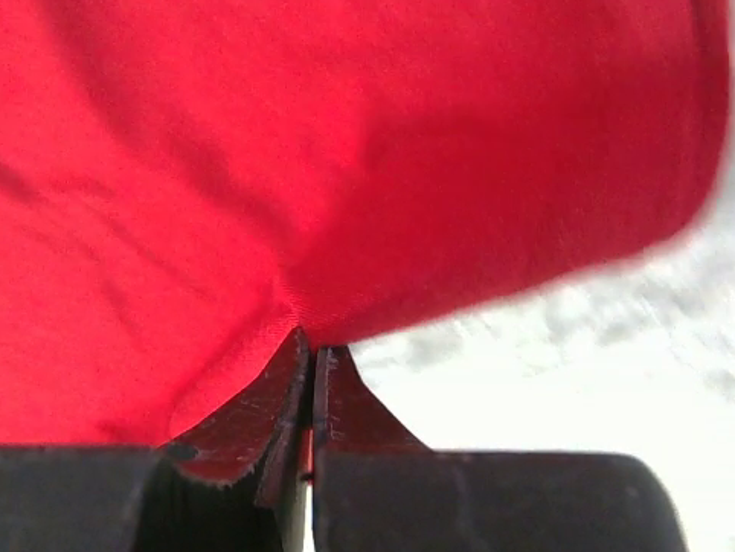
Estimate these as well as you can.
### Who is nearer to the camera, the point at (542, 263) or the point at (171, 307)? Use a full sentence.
In the depth comparison of the point at (542, 263) and the point at (171, 307), the closer one is the point at (542, 263).

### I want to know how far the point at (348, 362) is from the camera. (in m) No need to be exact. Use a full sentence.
The camera's distance to the point at (348, 362) comes out to 0.12 m.

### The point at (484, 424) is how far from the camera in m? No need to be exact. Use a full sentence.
The scene depth at the point at (484, 424) is 0.22 m.

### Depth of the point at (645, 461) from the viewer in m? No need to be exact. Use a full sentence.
The estimated depth of the point at (645, 461) from the camera is 0.21 m.

